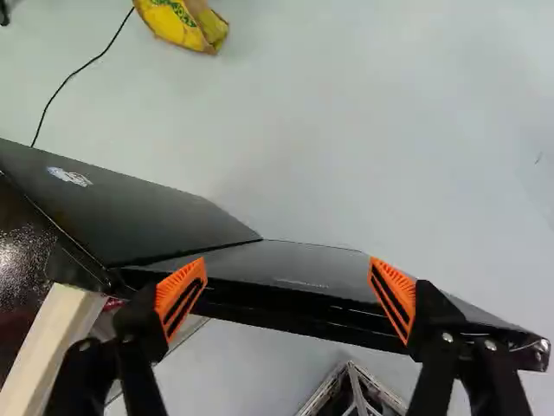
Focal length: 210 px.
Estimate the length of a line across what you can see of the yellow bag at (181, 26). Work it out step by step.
Real size ≈ 44.9 cm
Edge pixels: (149, 26), (228, 26)
Size in the image = 228 − 149 = 79 px
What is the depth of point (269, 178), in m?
1.06
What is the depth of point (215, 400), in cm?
103.1
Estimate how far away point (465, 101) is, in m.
0.96
